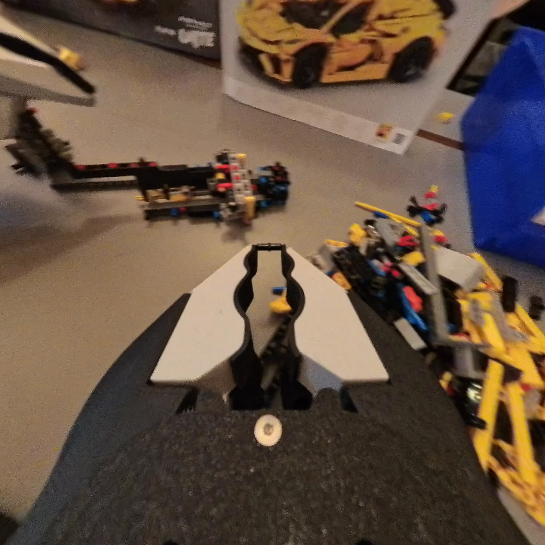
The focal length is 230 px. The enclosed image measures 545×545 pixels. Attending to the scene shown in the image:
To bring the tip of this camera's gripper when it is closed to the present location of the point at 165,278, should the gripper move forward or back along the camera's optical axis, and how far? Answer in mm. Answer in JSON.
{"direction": "forward", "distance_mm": 47}

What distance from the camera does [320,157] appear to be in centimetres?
29.2

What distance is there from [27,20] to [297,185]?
53.4 centimetres

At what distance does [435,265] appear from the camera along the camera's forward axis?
0.626 ft

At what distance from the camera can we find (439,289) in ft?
0.582

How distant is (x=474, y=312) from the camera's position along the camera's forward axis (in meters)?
0.174

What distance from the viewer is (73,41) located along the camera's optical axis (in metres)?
0.356

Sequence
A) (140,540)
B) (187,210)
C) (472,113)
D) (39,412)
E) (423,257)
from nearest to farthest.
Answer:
(140,540)
(39,412)
(423,257)
(187,210)
(472,113)

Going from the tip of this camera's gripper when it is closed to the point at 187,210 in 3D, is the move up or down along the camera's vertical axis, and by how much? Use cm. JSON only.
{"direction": "up", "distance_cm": 4.6}

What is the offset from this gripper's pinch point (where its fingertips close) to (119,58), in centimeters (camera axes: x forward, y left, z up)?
(19.7, 23.3, 31.2)

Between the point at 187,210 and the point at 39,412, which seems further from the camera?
the point at 187,210

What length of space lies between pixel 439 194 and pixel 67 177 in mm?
423

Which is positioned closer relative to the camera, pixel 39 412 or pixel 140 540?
pixel 140 540

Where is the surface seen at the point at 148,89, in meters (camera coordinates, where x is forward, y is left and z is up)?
(0.320, 0.173, 0.256)

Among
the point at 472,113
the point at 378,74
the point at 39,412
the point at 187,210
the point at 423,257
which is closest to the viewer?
the point at 39,412

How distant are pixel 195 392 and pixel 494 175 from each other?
351 millimetres

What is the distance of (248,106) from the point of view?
32.8 cm

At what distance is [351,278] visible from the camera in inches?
7.39

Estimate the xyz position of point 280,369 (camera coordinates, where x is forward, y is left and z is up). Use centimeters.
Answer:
(16.2, -0.5, -6.9)

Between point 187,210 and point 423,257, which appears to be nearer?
point 423,257

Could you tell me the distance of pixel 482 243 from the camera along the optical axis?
238 mm

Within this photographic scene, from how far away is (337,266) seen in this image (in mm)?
198

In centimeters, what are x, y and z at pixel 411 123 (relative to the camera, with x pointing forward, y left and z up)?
(28.4, -17.2, 18.5)

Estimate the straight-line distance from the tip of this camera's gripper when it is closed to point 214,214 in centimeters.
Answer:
10.0

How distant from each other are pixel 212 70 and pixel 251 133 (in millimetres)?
164

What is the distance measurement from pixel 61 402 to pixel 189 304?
0.475 feet

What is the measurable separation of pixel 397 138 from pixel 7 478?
0.464m
